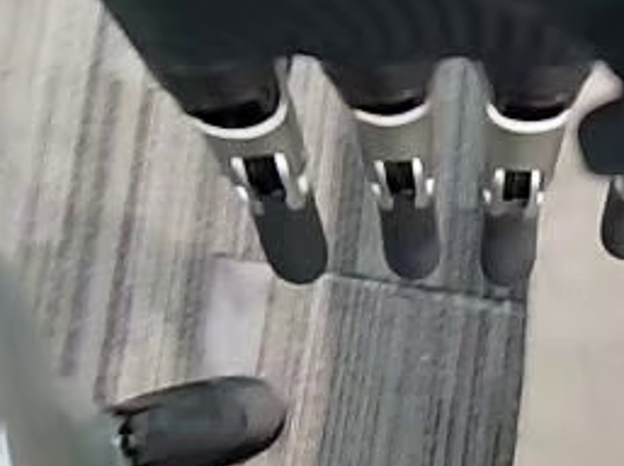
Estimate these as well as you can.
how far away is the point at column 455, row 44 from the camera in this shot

0.085 meters

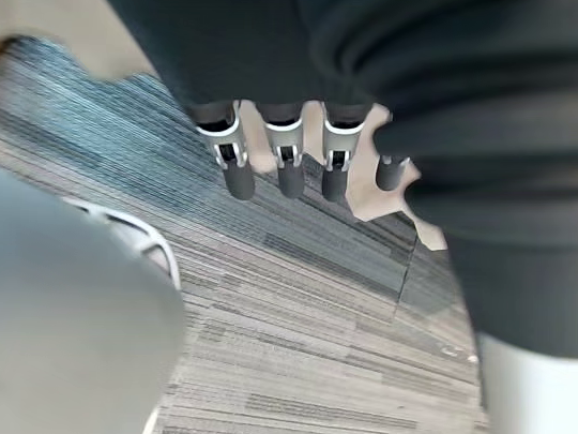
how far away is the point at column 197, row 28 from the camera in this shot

0.069 meters

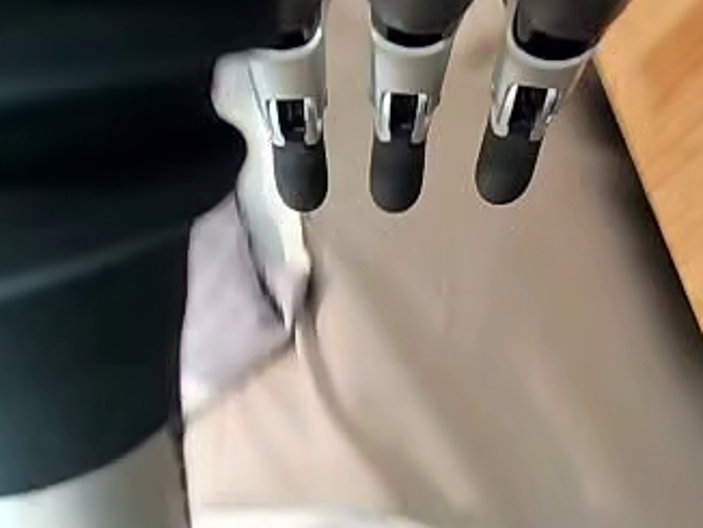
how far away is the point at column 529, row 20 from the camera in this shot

0.112 meters

